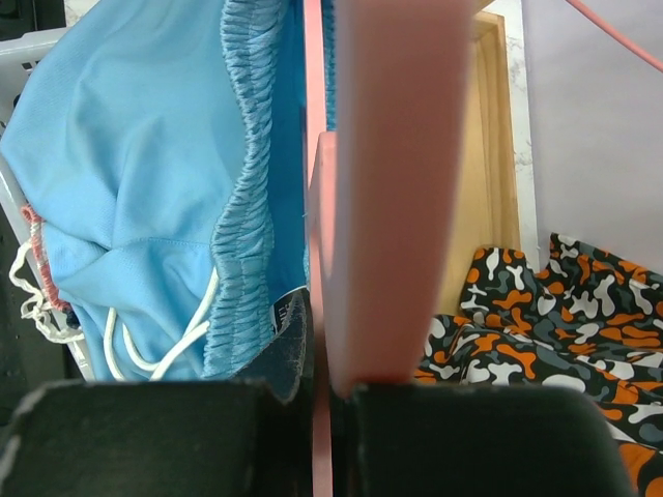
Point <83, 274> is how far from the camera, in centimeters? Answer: Approximately 27.9 cm.
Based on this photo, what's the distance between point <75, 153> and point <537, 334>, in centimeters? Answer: Somewhere around 62.4 cm.
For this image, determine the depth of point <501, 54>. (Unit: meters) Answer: About 0.626 m from the camera.
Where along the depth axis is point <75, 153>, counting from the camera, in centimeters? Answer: Maybe 29.6 cm.
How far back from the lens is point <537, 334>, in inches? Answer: Looks like 23.9 in.
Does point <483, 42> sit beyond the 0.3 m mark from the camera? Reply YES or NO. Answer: YES
